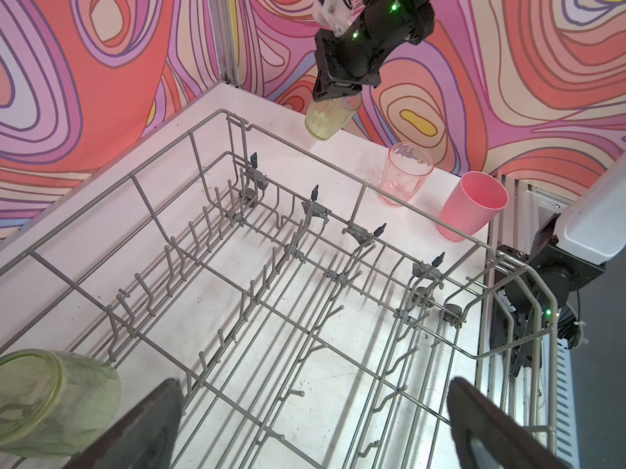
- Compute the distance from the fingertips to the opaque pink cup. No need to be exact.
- The Euclidean distance from the gripper fingertips to the opaque pink cup is 18 inches.
